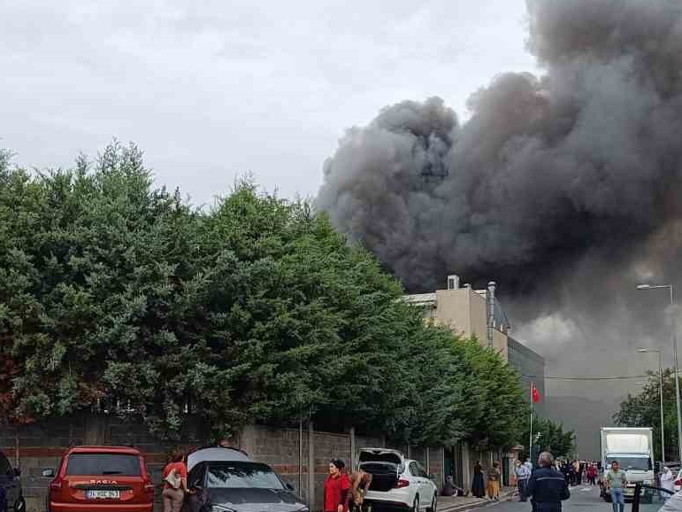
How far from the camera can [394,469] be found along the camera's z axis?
29.3m

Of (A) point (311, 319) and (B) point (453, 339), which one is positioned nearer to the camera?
(A) point (311, 319)

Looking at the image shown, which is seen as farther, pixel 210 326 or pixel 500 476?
pixel 500 476

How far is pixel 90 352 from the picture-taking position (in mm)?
22127

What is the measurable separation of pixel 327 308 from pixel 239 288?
3.21 m

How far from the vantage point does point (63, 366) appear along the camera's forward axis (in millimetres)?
22133

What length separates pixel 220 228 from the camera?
2411 centimetres

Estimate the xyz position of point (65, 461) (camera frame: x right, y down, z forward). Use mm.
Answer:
(-4530, 3371, 17397)

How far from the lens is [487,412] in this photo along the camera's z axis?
61764 mm

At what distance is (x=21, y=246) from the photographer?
2205 centimetres

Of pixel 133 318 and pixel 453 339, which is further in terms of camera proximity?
pixel 453 339

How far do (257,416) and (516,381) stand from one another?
4918 cm

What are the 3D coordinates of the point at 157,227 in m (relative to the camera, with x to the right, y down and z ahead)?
(-3.82, -0.60, 22.63)

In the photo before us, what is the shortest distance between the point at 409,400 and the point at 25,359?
18825 mm

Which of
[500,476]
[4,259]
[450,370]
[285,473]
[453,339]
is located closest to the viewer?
[4,259]

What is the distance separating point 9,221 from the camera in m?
22.1

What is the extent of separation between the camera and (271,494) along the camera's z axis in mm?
18084

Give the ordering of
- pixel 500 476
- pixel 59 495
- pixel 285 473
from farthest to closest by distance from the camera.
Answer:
pixel 500 476
pixel 285 473
pixel 59 495

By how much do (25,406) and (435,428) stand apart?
927 inches

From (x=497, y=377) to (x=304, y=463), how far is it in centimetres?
3700

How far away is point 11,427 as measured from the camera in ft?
75.3

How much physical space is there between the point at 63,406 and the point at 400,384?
14.9 meters

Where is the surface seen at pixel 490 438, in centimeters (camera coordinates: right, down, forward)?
(896, 1101, 6566)
